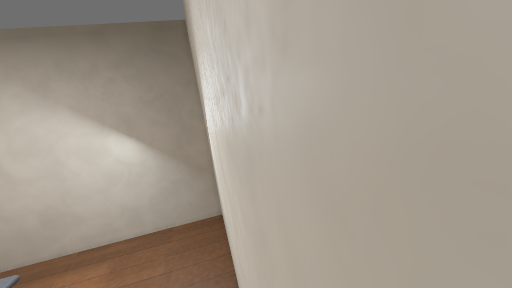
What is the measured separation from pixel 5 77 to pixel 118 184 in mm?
1687

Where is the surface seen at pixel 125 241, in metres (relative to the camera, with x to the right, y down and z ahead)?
(-1.815, 1.356, 2.958)

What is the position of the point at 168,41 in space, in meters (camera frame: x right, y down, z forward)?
(-1.136, -1.331, 2.762)

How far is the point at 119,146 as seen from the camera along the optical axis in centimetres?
280.2

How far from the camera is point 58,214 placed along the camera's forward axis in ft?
8.995

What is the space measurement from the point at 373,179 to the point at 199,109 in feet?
10.098

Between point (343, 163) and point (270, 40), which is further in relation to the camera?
point (270, 40)

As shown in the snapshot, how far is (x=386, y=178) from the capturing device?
62 mm

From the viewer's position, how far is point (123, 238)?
2.992 m

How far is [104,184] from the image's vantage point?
282.6 centimetres

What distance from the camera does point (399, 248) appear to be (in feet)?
0.206

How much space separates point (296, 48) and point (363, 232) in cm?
8.2

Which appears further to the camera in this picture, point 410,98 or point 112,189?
point 112,189

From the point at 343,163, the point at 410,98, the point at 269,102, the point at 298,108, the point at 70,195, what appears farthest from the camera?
the point at 70,195

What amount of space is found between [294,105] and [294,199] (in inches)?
2.47

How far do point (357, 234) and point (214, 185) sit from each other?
3256 millimetres

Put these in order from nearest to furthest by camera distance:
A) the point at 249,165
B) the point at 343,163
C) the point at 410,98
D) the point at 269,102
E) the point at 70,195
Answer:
the point at 410,98
the point at 343,163
the point at 269,102
the point at 249,165
the point at 70,195

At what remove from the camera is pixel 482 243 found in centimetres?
4.2

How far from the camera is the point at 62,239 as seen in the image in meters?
2.798

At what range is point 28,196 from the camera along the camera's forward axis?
8.624ft

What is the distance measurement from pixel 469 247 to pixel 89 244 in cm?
390.4

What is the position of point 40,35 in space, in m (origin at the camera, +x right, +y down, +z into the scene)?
(-2.455, -1.236, 2.422)

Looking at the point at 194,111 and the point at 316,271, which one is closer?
the point at 316,271
